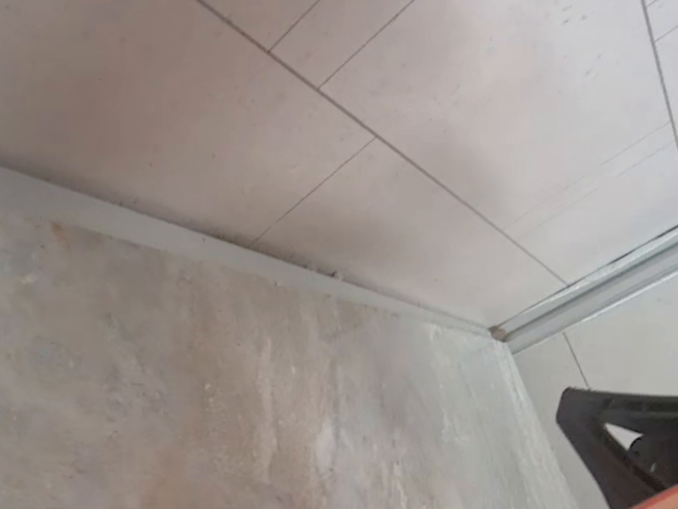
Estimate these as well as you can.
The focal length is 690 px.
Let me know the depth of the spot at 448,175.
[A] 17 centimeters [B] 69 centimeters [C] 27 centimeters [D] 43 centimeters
[D] 43 centimeters
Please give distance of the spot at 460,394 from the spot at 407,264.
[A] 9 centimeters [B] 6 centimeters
[A] 9 centimeters
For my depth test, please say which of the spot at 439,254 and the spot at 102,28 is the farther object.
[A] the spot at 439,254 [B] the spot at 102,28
[A] the spot at 439,254
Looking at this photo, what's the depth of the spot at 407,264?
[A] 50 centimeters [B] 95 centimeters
[A] 50 centimeters
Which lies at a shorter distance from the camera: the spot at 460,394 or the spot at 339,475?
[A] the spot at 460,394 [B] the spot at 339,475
[B] the spot at 339,475
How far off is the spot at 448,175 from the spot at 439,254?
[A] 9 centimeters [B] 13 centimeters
[A] 9 centimeters
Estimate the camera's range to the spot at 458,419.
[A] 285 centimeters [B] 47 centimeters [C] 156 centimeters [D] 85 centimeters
[B] 47 centimeters
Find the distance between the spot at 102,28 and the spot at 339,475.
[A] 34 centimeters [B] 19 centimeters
[B] 19 centimeters
